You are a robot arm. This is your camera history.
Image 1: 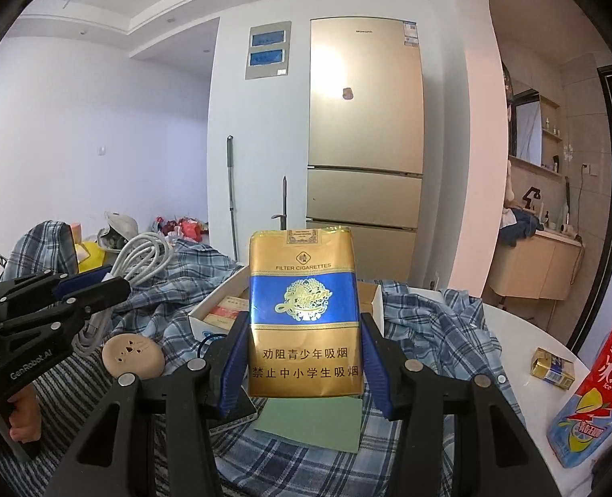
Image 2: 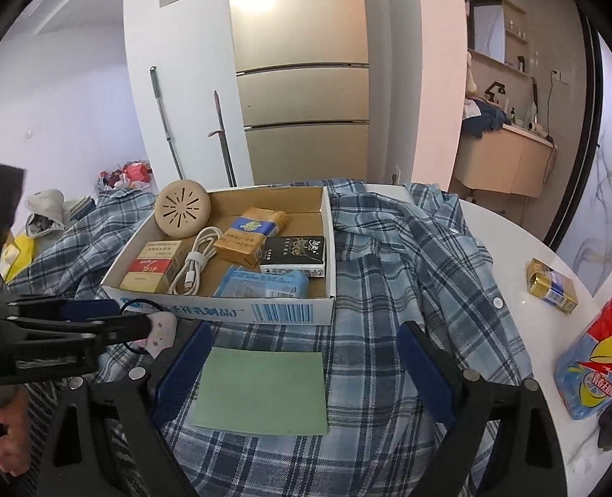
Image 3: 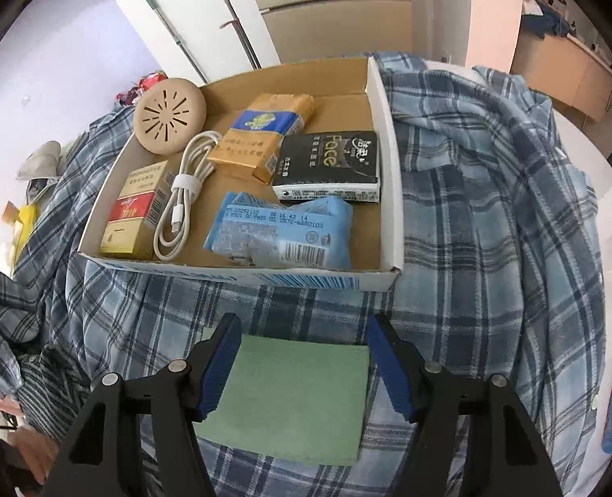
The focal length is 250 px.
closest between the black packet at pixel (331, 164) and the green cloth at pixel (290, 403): The green cloth
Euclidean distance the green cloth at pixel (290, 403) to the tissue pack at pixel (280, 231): 8.9 centimetres
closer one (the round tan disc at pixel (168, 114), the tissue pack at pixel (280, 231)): The tissue pack
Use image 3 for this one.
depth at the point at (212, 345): 8.6 centimetres
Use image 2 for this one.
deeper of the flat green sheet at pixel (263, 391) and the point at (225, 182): The point at (225, 182)
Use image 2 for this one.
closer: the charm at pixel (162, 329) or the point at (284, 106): The charm at pixel (162, 329)
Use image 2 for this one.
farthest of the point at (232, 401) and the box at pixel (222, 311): The box at pixel (222, 311)
